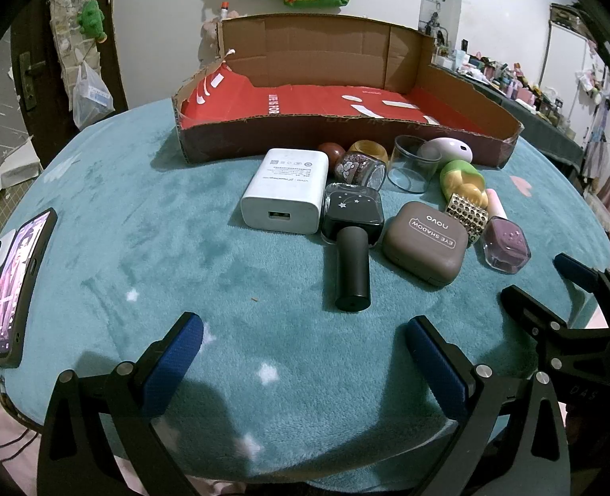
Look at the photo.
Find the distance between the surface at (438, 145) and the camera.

0.168 metres.

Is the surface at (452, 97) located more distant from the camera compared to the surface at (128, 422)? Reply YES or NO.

YES.

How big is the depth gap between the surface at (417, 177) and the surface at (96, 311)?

0.064 metres.

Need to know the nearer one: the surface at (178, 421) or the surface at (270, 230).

The surface at (178, 421).

